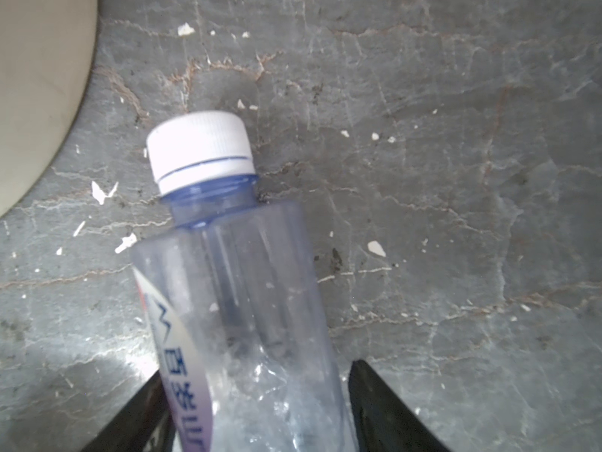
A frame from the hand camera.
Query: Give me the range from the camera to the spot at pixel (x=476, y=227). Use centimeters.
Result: Roughly 12.8 cm.
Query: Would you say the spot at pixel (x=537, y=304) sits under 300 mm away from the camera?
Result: yes
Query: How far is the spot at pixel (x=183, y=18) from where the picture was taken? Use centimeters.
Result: About 10.2 cm.
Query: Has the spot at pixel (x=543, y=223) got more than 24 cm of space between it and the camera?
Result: no
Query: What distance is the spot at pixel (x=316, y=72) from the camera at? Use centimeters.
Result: 11.3 cm or so.
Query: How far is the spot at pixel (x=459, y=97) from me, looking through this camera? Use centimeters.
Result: Somewhere near 12.3 cm.
